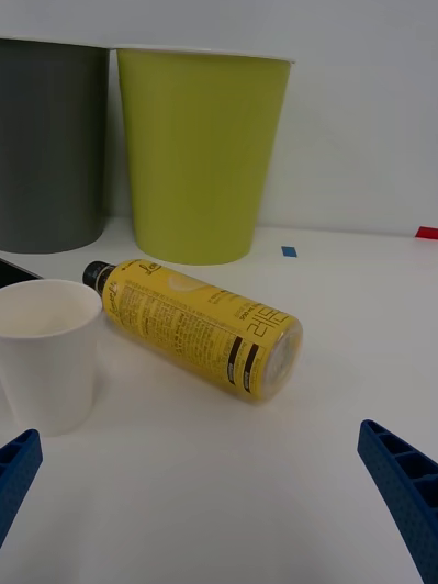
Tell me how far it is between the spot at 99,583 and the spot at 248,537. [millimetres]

78

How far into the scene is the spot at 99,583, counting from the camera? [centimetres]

19.3

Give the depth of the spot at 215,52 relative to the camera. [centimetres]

41.1

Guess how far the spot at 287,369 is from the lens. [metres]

0.323

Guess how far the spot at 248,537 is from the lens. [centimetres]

22.2

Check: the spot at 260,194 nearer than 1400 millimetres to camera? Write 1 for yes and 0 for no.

1

